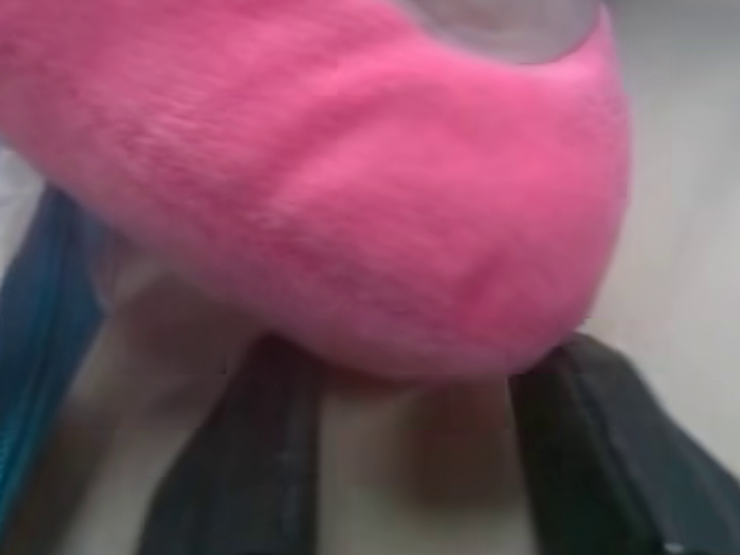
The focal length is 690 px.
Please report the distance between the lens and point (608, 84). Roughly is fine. Roughly 94 millimetres.
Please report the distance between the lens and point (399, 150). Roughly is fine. Roughly 67 millimetres.
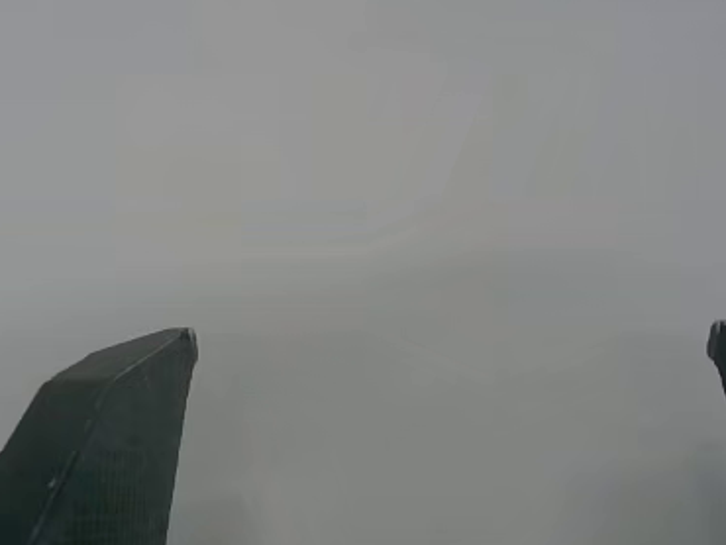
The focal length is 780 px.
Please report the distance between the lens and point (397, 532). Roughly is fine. Roughly 103 millimetres.
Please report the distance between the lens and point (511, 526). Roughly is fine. Roughly 100 millimetres.
